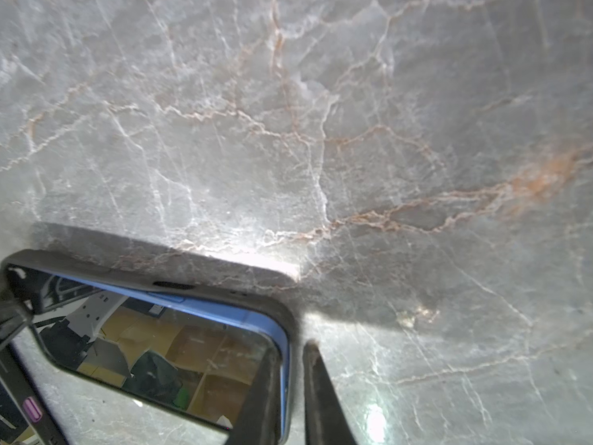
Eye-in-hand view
<question>In this image, how far are the gripper's fingertips from the phone @ x=172, y=342? Roughly is fine.</question>
<answer>7 centimeters</answer>
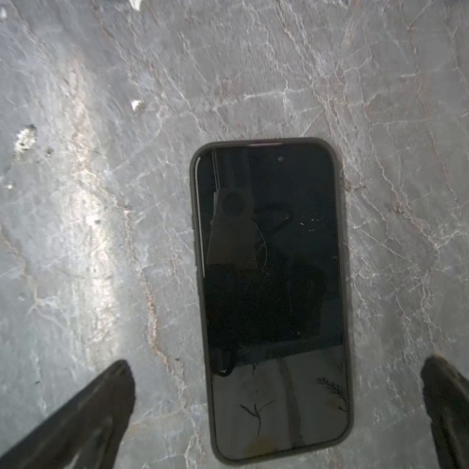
<question>In this image, how far are the gripper's fingertips from the dark phone @ x=267, y=203? Roughly is fine.</question>
<answer>8 centimeters</answer>
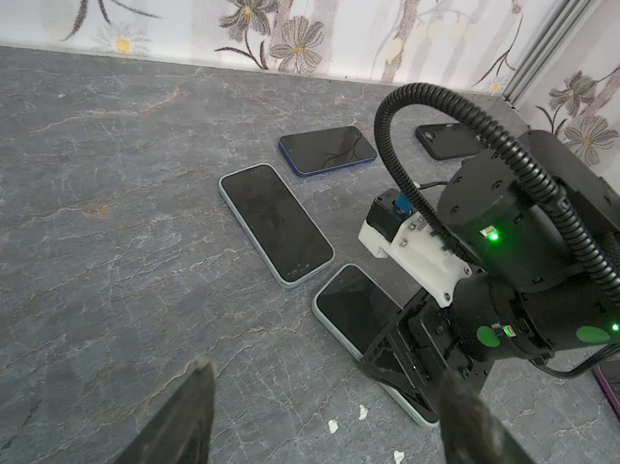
<question>In this image, how far are the gripper's fingertips from the phone case @ x=229, y=203? Roughly is fine.</question>
<answer>31 centimeters</answer>
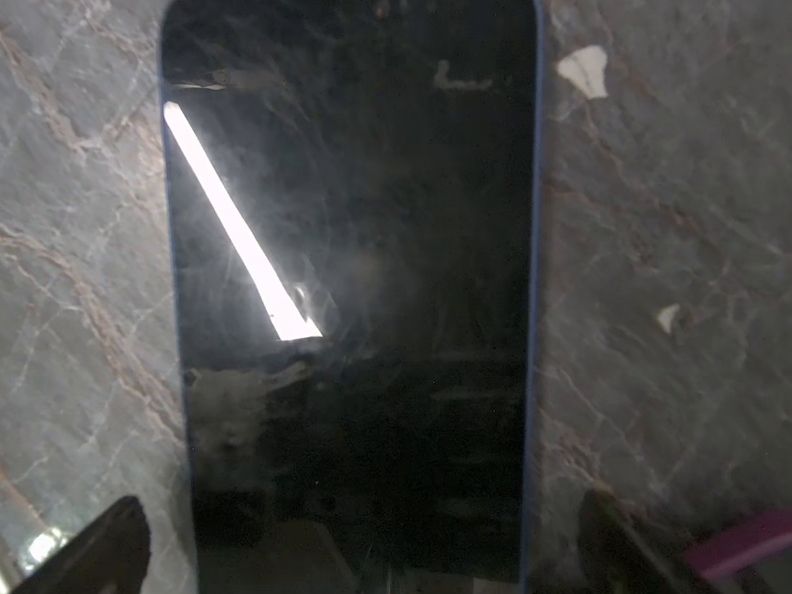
<question>In this image, how far are the gripper's fingertips from the phone @ x=350, y=85? Roughly is fine.</question>
<answer>8 centimeters</answer>
